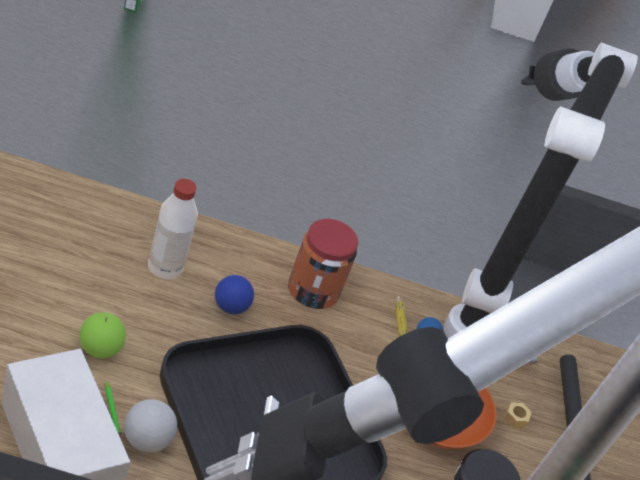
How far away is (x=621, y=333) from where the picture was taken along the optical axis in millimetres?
3215

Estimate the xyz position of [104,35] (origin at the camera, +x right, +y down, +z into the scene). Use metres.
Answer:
(-0.608, -0.577, 3.521)

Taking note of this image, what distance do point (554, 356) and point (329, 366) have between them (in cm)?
36.8

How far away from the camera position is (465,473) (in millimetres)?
1656

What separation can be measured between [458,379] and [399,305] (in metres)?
0.872

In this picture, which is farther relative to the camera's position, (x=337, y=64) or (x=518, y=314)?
(x=337, y=64)

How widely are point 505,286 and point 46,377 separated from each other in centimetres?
65.8

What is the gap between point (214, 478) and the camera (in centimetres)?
113.6

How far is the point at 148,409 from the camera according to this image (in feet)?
5.114

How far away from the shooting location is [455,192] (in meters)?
3.437

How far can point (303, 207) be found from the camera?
323.7 centimetres

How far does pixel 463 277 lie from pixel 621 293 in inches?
84.93

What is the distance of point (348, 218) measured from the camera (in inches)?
128.04

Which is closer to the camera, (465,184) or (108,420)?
(108,420)

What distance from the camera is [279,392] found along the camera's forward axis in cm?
171.1

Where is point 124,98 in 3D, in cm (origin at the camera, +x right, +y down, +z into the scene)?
(-52.6, -38.0, 335.5)

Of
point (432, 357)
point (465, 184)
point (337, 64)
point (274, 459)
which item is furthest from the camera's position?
point (337, 64)

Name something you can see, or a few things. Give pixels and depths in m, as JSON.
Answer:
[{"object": "nut", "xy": [519, 411], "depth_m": 1.795}, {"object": "jar", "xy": [323, 263], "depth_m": 1.768}]
